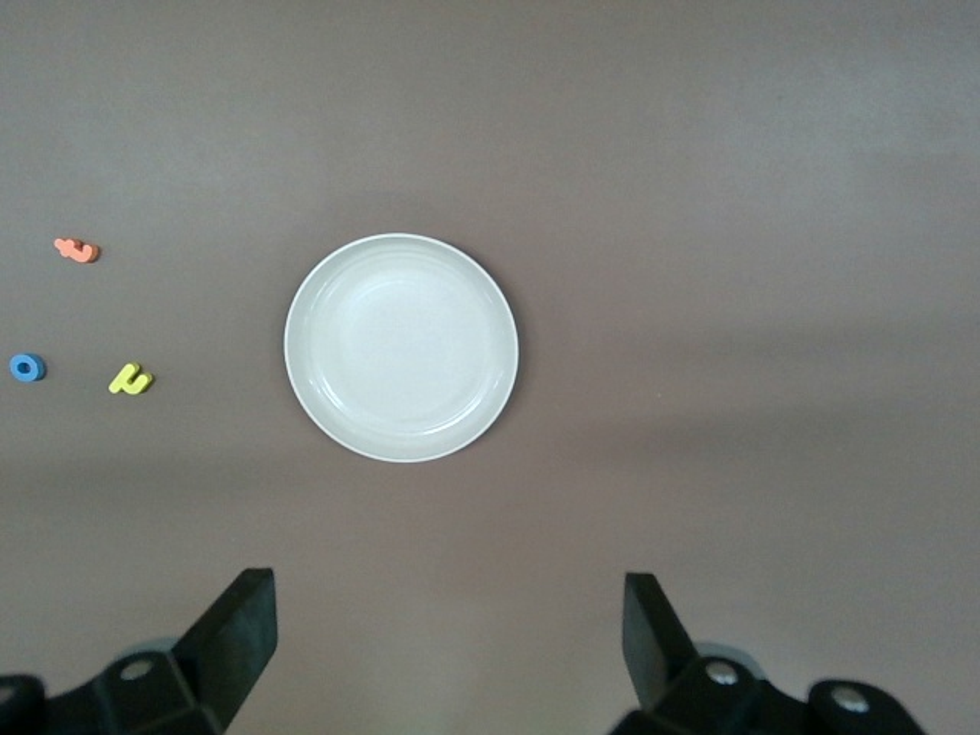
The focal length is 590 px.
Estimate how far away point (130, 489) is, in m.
0.557
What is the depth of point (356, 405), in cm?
53.1
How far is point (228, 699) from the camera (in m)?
0.123
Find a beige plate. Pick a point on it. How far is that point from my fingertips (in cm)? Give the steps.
Where the fingertips would meet: pixel (454, 585), depth ≈ 16.4 cm
Beige plate: pixel (401, 346), depth ≈ 52.0 cm
Forward = object depth − fingertip depth = 52.0 − 16.4 = 35.6 cm
Right of the fingertips ≈ -7.0 cm
Down from the fingertips ≈ -8.0 cm
Total distance = √(forward² + right² + down²) = √(35.6² + (-7.0)² + (-8.0)²) = 37.2 cm
